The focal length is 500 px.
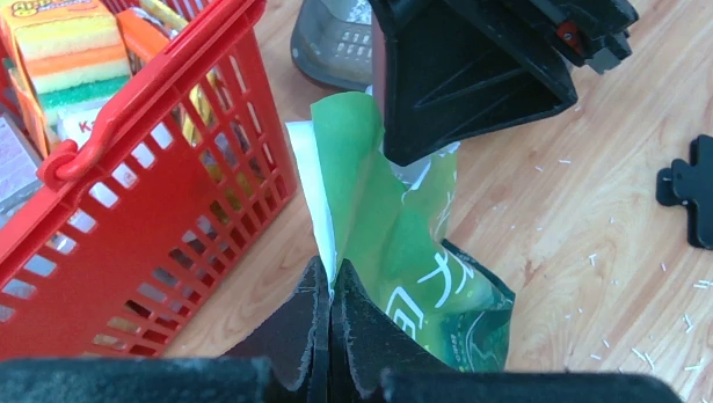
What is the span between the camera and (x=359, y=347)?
8.4 centimetres

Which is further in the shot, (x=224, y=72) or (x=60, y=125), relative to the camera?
(x=60, y=125)

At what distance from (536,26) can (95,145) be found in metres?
0.195

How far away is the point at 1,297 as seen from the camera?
24.4cm

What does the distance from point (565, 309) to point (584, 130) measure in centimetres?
16.9

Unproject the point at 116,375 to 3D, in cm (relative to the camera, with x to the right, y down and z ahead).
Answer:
(-1.6, 1.2, 3.3)

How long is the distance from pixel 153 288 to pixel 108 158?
144 mm

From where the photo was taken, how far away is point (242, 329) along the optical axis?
43.1 cm

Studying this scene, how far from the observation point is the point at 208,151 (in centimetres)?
33.3

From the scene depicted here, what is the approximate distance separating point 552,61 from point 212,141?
22.7cm

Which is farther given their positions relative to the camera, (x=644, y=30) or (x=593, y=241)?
(x=644, y=30)

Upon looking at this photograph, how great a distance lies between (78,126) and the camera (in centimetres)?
32.4

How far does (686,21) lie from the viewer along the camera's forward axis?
0.494 meters

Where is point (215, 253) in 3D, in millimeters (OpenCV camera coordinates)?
(-115, 42, 402)

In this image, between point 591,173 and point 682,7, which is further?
point 682,7

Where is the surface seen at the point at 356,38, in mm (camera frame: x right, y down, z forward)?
(-1, -149, 462)

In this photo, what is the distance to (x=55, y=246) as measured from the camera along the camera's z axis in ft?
0.877

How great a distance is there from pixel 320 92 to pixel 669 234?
34.6 centimetres

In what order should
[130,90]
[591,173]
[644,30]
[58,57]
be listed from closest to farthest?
[130,90] < [58,57] < [591,173] < [644,30]

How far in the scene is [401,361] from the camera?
0.079 meters

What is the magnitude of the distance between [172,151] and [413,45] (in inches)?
7.47

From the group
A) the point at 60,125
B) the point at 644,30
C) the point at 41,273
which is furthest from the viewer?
the point at 644,30

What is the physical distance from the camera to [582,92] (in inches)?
18.86
